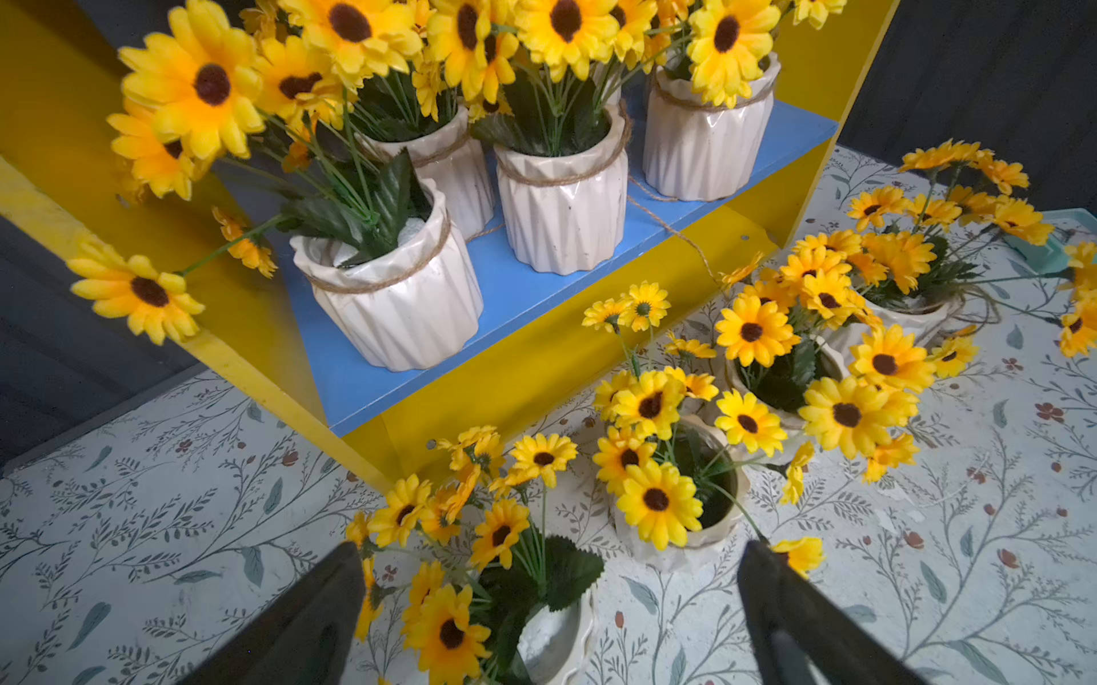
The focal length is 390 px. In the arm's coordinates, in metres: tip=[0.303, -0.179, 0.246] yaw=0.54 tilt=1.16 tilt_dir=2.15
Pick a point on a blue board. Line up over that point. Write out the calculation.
Blue board: at (360, 389)
Where the gripper would land: (578, 627)
Gap right in the picture ≈ -0.128 m
Gap up in the picture ≈ 0.112 m
Picture right, in the arm's axes = (cos(yaw), sin(yaw)) = (cos(0.54), sin(0.54)) = (0.858, 0.514)
Picture up, in the arm's axes = (-sin(yaw), cos(yaw)) = (-0.514, 0.858)
Move = gap right × picture right + gap up × picture up = -0.128 × (0.858, 0.514) + 0.112 × (-0.514, 0.858) = (-0.167, 0.030) m
New position = tip + move = (0.303, -0.179) + (-0.167, 0.030) = (0.136, -0.149) m
Length of the move = √((-0.167)² + 0.030²) = 0.170 m
Lined up before the move (within 0.02 m)? 0.170 ≥ 0.02, so no
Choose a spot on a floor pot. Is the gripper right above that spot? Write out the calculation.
Floor pot: at (401, 303)
Where the gripper would land: (578, 627)
Gap right in the picture ≈ -0.081 m
Gap up in the picture ≈ 0.122 m
Picture right, in the arm's axes = (cos(yaw), sin(yaw)) = (cos(0.54), sin(0.54)) = (0.858, 0.514)
Picture up, in the arm's axes = (-sin(yaw), cos(yaw)) = (-0.514, 0.858)
Move = gap right × picture right + gap up × picture up = -0.081 × (0.858, 0.514) + 0.122 × (-0.514, 0.858) = (-0.132, 0.063) m
New position = tip + move = (0.303, -0.179) + (-0.132, 0.063) = (0.171, -0.116) m
Length of the move = √((-0.132)² + 0.063²) = 0.146 m
Lined up (within 0.02 m)? 0.146 ≥ 0.02, so no
